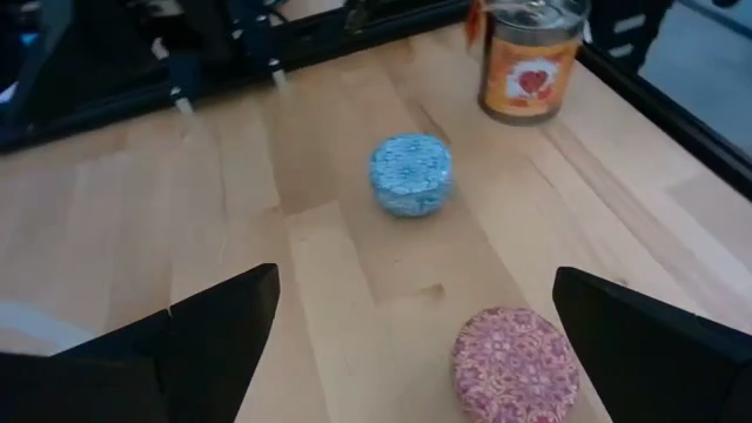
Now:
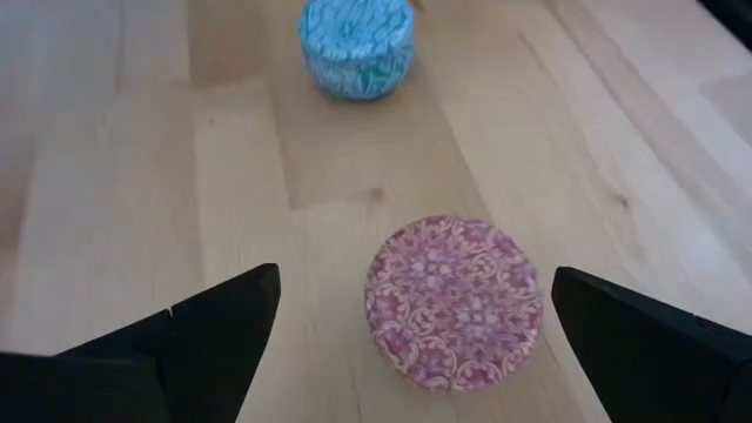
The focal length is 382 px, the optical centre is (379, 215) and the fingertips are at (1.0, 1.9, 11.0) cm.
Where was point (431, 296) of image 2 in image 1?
[500, 366]
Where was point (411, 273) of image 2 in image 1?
[484, 350]
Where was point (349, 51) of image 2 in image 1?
[410, 187]
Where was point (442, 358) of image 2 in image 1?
[515, 410]
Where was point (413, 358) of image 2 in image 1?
[495, 411]
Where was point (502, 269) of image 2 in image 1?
[545, 343]
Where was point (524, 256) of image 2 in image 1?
[559, 333]
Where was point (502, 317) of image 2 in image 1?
[551, 378]
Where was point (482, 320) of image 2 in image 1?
[537, 380]
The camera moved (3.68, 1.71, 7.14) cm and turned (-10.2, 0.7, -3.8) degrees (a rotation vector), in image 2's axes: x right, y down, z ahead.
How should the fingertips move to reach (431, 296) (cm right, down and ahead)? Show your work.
Match in image 1: (500, 366)
Lens distortion: small
Corrected for the turn = (500, 366) rotated by (10.2, -0.7, 3.8) degrees = (481, 298)
Disparity in x = 481 − 431 = 50 px
Pixels from centre = 481 − 379 = 102 px
Depth = (focal length × move right − pixels from centre × move ahead) ÷ disparity = (382 × 3.68 − 102 × 7.14) ÷ 50 = (1405.76 − 728.28) ÷ 50 = 677.48 ÷ 50 = 13.5 cm
Right of the camera = (x − centre x) × depth ÷ focal length = (431 − 379) × 13.5 ÷ 382 = 1.8 cm
Down from the camera = (y − centre y) × depth ÷ focal length = (296 − 215) × 13.5 ÷ 382 = 2.9 cm
Offset = (right, down, depth) − fingertips = (1.8, 2.9, 13.5) − (1.0, 1.9, 11.0) = (0.8, 1.0, 2.5) cm
Is that point where the fingertips would close? no
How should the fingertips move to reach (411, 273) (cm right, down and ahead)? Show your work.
Match in image 1: (484, 350)
Lens distortion: small
Corrected for the turn = (484, 350) rotated by (10.2, -0.7, 3.8) degrees = (468, 283)
Disparity in x = 468 − 411 = 57 px
Pixels from centre = 468 − 379 = 89 px
Depth = (focal length × move right − pixels from centre × move ahead) ÷ disparity = (382 × 3.68 − 89 × 7.14) ÷ 57 = (1405.76 − 635.46) ÷ 57 = 770.3 ÷ 57 = 13.5 cm
Right of the camera = (x − centre x) × depth ÷ focal length = (411 − 379) × 13.5 ÷ 382 = 1.1 cm
Down from the camera = (y − centre y) × depth ÷ focal length = (273 − 215) × 13.5 ÷ 382 = 2.0 cm
Offset = (right, down, depth) − fingertips = (1.1, 2.0, 13.5) − (1.0, 1.9, 11.0) = (0.1, 0.1, 2.5) cm
Is that point where the fingertips would close? no
